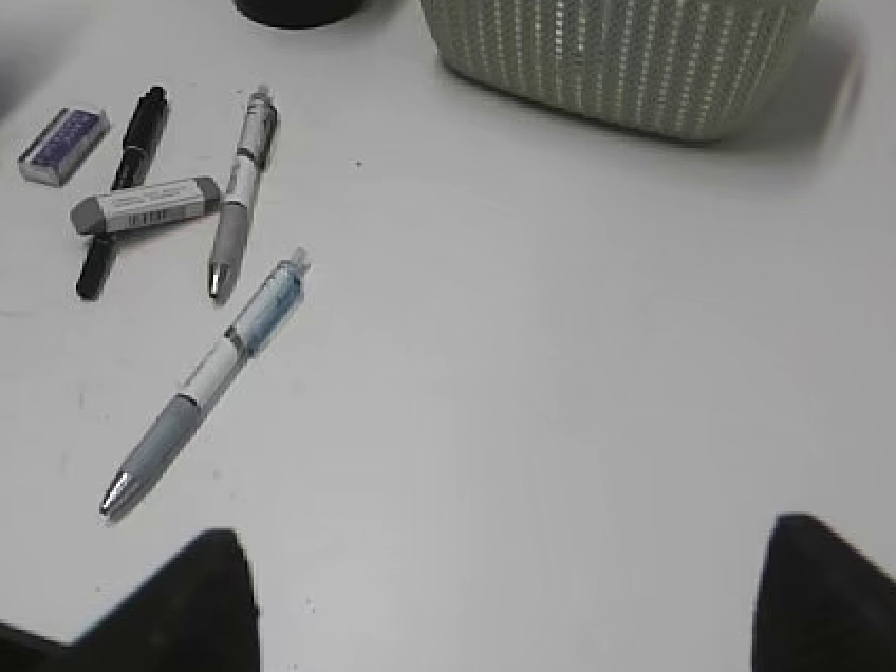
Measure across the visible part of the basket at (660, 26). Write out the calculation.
Real size ≈ 18.3 cm
Edge pixels: (430, 30), (801, 30)
Size in the image = 801 - 430 = 371 px
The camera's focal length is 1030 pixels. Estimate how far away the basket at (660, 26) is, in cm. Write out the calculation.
Distance = focal length × real size / size in the image = 1030 × 18.3 / 371 = 50.8 cm
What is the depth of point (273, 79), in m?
0.54
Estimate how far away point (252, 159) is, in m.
0.49
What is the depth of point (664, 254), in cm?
46.8
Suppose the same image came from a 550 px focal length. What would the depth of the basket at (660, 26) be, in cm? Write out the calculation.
Distance = focal length × real size / size in the image = 550 × 18.3 / 371 = 27.1 cm
